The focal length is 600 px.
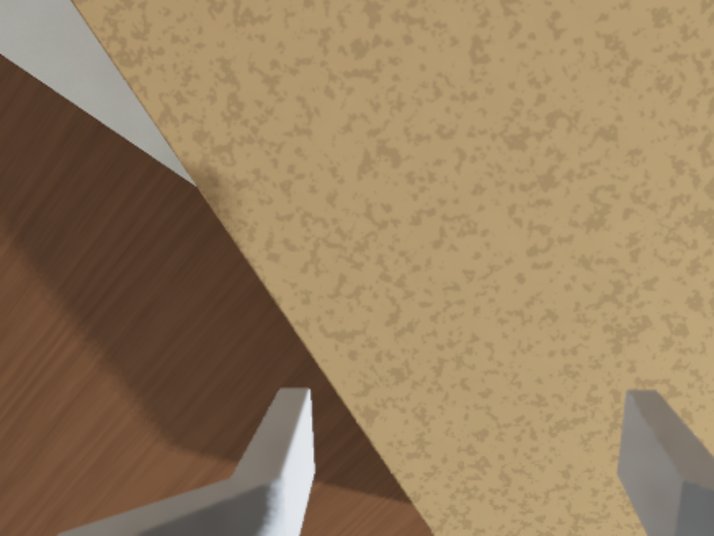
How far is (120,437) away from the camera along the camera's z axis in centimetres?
24.1

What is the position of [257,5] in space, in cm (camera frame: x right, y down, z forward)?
(-2.1, -5.7, 12.9)

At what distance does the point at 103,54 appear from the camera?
0.190 meters

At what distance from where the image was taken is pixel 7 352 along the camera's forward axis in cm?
23.4

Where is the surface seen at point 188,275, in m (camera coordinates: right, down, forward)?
(-0.057, 0.002, 0.214)

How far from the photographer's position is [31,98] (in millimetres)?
200

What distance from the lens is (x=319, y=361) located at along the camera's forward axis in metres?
0.157

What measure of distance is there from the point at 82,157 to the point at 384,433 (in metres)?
0.133

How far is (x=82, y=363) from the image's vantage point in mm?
232

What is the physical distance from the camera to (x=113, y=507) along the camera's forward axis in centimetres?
25.3

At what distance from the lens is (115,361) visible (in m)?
0.230
